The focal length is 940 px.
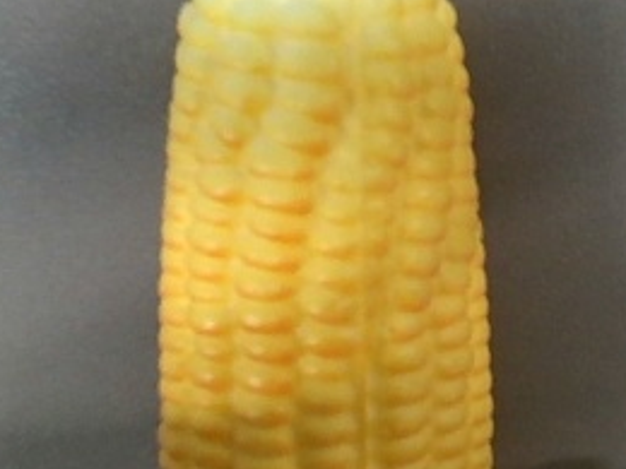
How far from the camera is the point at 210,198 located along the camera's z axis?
0.414 feet

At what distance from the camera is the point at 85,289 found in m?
0.163

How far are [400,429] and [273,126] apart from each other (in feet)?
0.148

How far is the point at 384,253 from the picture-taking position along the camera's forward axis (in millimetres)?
124

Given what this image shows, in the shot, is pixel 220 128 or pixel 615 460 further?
pixel 615 460

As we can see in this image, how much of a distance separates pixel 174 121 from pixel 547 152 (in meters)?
0.057

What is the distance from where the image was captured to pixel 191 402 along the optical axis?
134mm

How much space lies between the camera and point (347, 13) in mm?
118

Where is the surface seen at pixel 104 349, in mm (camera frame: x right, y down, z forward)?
(-36, 20, 167)

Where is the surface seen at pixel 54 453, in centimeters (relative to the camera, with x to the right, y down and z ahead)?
(-4.6, 3.9, 17.6)

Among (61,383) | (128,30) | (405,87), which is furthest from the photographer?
(61,383)

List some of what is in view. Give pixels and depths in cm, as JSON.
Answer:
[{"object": "corn", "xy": [323, 325], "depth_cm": 12.5}]

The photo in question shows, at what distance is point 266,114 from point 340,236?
1.9cm

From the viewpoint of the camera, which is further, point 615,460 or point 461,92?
point 615,460

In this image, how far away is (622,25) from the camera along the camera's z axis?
5.27 inches

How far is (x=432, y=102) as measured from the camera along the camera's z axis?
0.123 m

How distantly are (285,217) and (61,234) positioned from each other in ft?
0.177

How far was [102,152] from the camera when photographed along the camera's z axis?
0.507ft
